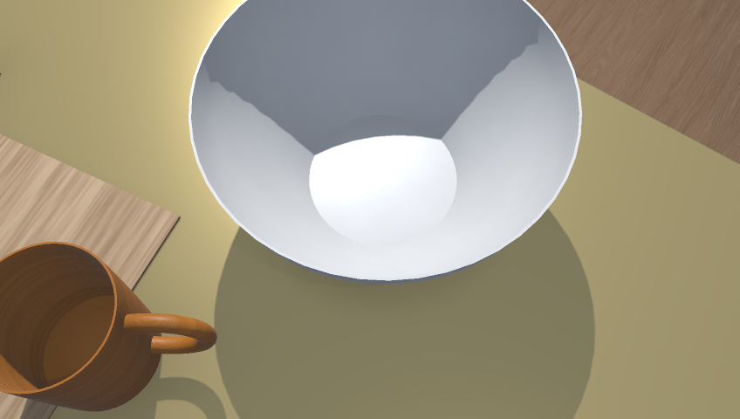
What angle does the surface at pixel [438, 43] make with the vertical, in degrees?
31
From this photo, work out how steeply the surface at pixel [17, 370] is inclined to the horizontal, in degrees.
88
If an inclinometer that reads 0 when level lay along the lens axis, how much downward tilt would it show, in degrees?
65
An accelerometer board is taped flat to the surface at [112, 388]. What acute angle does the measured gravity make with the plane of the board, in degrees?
2
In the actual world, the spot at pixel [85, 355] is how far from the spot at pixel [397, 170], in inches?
9
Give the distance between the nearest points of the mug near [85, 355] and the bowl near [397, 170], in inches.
2
